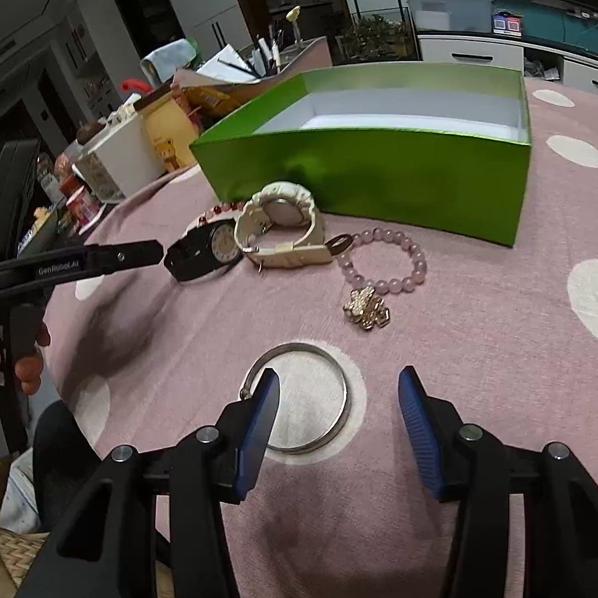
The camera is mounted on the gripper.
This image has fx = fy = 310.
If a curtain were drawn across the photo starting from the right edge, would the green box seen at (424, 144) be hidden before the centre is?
Yes
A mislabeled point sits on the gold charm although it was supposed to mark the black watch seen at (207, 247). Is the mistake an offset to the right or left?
Right
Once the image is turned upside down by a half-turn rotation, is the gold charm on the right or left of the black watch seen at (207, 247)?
Left
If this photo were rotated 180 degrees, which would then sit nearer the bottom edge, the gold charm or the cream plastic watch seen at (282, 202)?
The cream plastic watch
